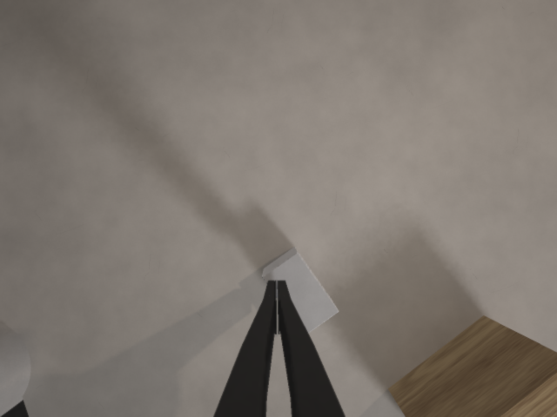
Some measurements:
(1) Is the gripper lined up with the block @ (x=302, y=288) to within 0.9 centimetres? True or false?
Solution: False.
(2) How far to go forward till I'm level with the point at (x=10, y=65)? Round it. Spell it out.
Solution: Four centimetres.
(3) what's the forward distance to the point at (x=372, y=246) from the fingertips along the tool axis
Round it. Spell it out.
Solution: Three centimetres.
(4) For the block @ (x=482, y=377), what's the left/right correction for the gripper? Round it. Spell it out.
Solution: Fifteen centimetres right.
